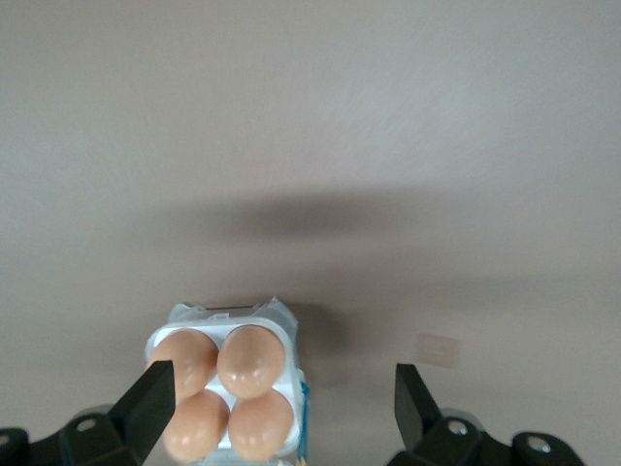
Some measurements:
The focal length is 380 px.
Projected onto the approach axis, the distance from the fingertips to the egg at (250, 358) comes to 6.7 cm.
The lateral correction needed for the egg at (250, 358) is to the left.
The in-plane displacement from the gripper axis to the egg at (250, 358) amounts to 2.7 cm to the left and 2.5 cm down.
